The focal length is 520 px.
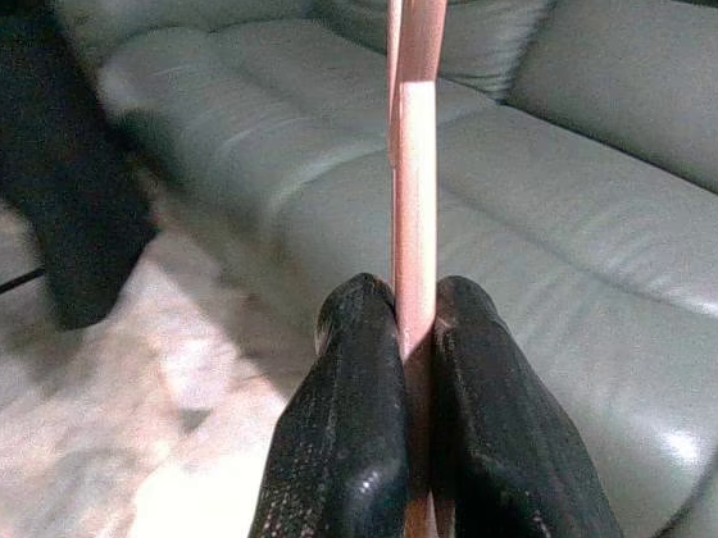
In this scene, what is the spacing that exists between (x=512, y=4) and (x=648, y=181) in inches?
16.28

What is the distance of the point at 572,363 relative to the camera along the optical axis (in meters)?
0.521

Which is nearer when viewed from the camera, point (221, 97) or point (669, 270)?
point (669, 270)

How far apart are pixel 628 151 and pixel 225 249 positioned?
2.288 ft

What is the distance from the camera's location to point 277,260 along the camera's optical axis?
2.599 feet

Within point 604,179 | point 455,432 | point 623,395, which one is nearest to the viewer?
point 455,432

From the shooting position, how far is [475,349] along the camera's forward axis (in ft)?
0.228

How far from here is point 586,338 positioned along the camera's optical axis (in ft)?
1.758

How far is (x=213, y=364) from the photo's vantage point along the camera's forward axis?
3.256ft

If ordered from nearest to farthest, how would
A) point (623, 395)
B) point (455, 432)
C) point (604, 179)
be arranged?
point (455, 432) → point (623, 395) → point (604, 179)

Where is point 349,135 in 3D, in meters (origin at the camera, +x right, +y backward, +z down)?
(-0.015, -0.814, -0.210)

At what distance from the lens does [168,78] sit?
0.910 meters

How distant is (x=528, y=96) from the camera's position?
0.945 m

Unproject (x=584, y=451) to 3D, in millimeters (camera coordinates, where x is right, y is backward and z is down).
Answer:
(27, -63, 22)

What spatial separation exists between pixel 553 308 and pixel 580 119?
470 mm

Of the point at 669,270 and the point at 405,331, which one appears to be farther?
the point at 669,270

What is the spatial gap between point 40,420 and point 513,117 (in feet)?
3.236

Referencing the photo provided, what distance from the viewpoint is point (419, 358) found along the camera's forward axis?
7.7 cm

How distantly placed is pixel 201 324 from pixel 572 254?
0.734 metres

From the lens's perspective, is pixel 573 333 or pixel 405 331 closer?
pixel 405 331

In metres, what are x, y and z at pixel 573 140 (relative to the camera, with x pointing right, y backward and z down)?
(0.352, -0.843, -0.211)

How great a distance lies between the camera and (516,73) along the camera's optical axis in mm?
966

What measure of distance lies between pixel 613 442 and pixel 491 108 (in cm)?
62.3
